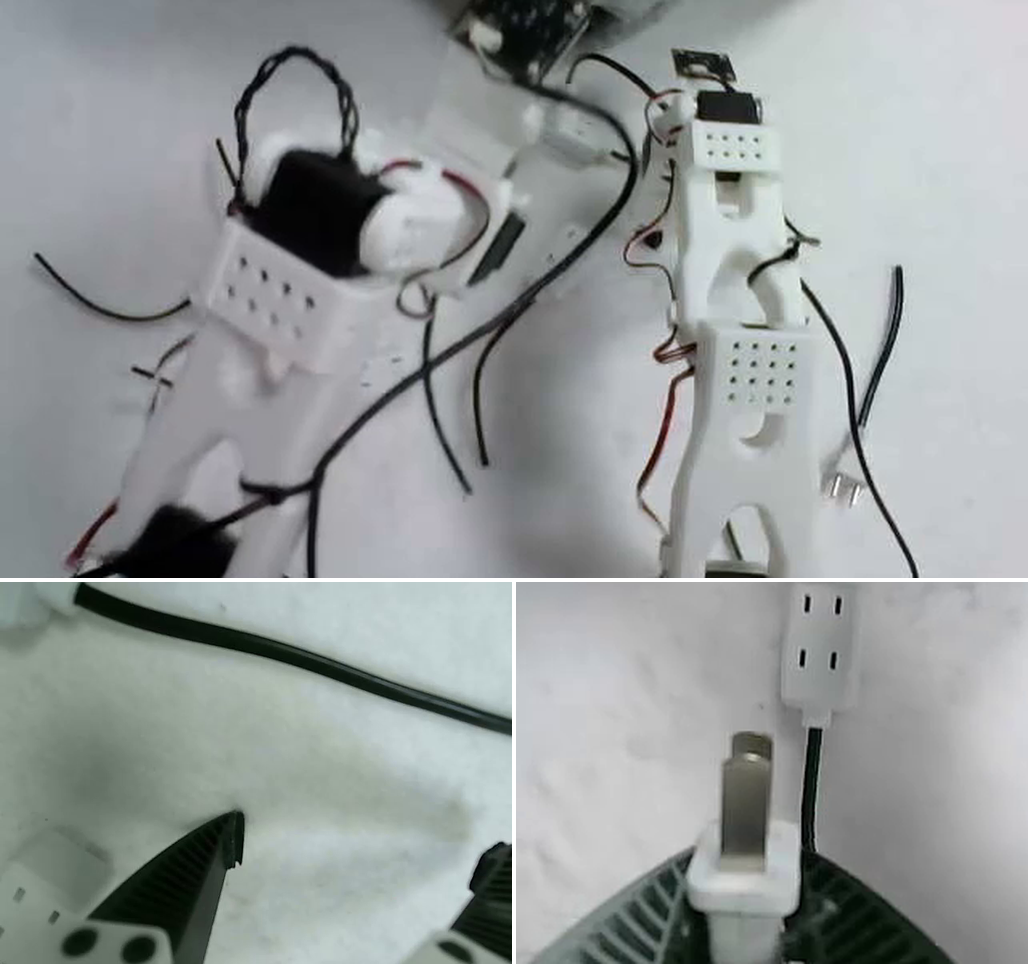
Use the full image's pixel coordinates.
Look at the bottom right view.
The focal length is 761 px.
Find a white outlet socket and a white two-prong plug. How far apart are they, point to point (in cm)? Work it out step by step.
White outlet socket: pixel (819, 648), depth ~ 29.8 cm
White two-prong plug: pixel (741, 852), depth ~ 11.3 cm
Gap across the image ~ 5.5 cm
Depth gap = 29.8 - 11.3 = 18.5 cm
Straight-line distance = sqrt(gap across the image**2 + depth gap**2) = sqrt(5.5**2 + 18.5**2) = 19.3 cm
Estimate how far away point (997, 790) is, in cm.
29.2
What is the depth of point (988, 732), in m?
0.294
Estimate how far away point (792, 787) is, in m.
0.296
